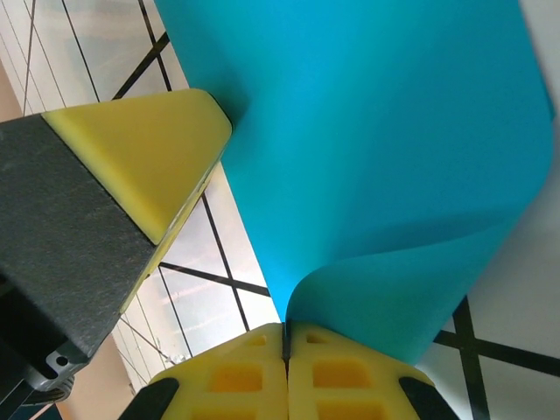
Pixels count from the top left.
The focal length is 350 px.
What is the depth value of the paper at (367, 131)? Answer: 7.5cm
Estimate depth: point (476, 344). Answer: 7.2cm
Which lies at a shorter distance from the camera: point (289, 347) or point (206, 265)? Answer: point (289, 347)
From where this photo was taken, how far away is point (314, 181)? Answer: 9.2cm
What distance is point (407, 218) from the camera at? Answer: 7.5cm
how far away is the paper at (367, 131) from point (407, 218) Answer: 2.1cm
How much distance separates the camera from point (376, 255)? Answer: 7.8cm
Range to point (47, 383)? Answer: 9.0cm
